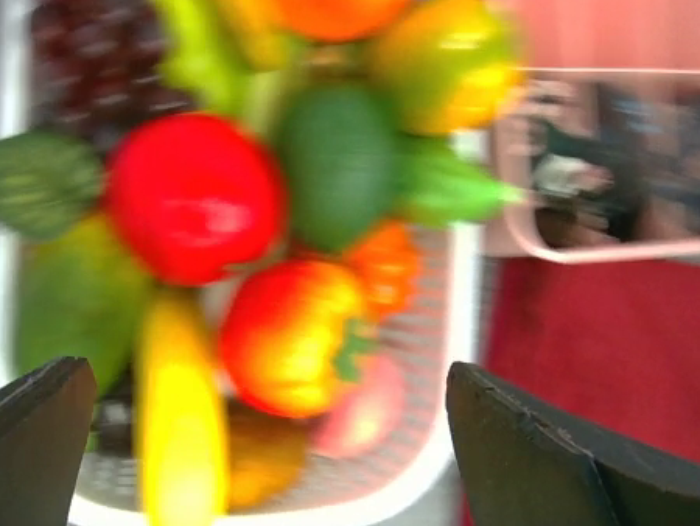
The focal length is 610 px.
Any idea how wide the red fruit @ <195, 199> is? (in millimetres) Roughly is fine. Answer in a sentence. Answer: Edge to edge, the red fruit @ <195, 199> spans 74 millimetres.
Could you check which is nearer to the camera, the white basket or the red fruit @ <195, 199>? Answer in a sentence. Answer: Checking the white basket against the red fruit @ <195, 199>, the one with less depth is the red fruit.
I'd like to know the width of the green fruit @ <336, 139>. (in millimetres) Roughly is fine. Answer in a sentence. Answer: The green fruit @ <336, 139> is roughly 52 millimetres across.
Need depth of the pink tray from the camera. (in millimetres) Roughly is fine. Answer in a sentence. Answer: The range from the camera to the pink tray is 426 millimetres.
